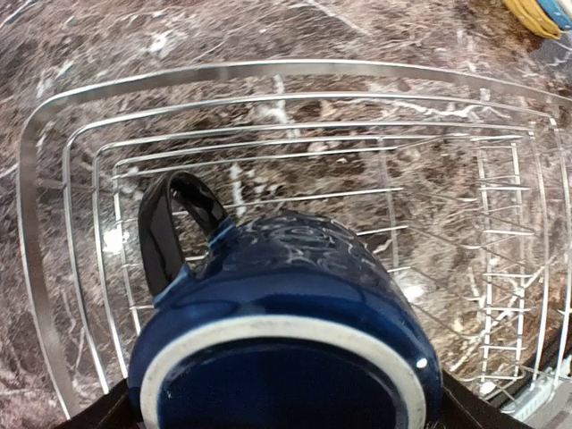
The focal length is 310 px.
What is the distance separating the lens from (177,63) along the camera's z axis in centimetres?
21.9

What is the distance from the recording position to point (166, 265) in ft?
0.250

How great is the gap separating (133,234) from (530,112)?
0.467 meters

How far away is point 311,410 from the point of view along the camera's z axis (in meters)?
0.060

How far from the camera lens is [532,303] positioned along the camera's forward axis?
28.2 centimetres

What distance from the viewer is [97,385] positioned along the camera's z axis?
0.665 ft

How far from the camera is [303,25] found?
9.37 inches

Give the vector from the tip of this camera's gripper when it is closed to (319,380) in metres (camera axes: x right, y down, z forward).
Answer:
(0.006, -0.019, -0.034)

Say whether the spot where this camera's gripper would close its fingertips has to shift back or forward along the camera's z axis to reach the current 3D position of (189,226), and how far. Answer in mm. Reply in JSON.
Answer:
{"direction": "forward", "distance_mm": 127}

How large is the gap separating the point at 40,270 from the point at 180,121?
15.1 centimetres

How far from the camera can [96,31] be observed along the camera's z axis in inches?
8.13

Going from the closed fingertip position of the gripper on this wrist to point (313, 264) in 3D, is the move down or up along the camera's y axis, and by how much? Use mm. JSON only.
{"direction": "up", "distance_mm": 43}

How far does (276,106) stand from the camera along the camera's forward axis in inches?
9.15

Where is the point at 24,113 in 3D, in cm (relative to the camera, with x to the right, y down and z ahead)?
(-22.4, -9.0, 19.5)

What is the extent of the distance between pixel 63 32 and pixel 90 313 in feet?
0.830

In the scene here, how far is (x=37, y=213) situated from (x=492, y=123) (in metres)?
0.453

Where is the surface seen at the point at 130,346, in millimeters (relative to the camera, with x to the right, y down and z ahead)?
(-118, 104, 209)

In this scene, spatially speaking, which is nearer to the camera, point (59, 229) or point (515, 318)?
point (59, 229)

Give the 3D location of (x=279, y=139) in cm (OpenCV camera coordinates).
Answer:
(0.1, -5.8, 23.2)

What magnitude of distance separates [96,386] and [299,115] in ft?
0.940

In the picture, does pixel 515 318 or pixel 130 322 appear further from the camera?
pixel 515 318

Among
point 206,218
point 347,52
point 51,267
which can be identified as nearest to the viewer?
point 206,218

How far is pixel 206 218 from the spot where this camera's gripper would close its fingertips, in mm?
71

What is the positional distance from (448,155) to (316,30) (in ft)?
0.553

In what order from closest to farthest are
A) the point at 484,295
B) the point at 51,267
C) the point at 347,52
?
the point at 51,267 → the point at 347,52 → the point at 484,295

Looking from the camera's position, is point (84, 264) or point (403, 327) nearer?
point (403, 327)

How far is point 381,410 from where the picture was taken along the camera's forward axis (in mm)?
59
